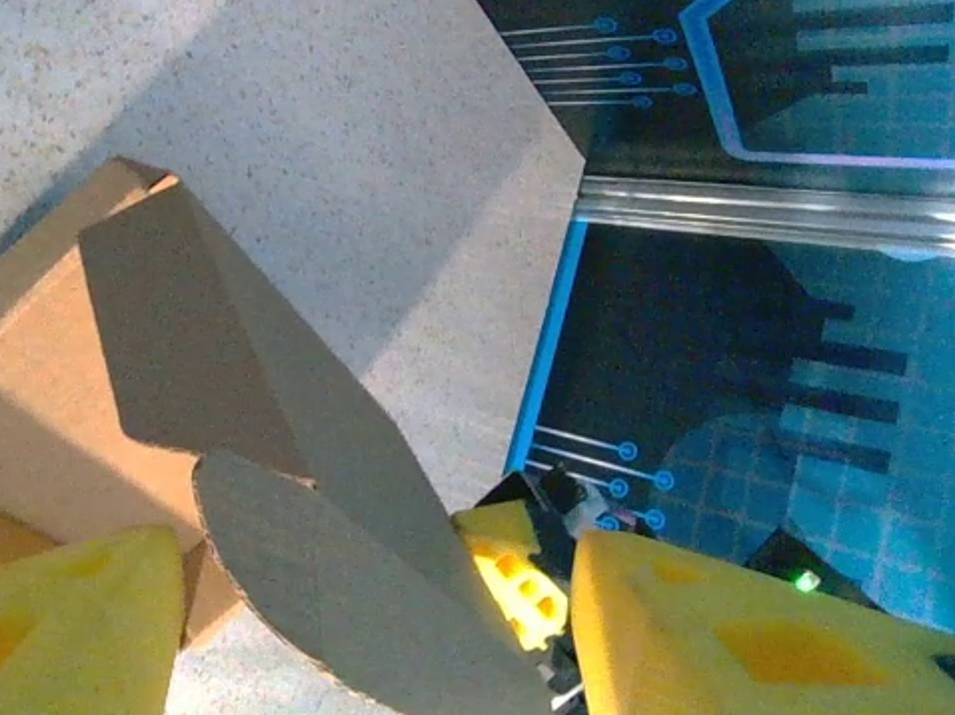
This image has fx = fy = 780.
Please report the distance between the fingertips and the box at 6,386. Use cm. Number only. 25.9
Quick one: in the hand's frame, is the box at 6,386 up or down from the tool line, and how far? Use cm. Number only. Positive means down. 10.3
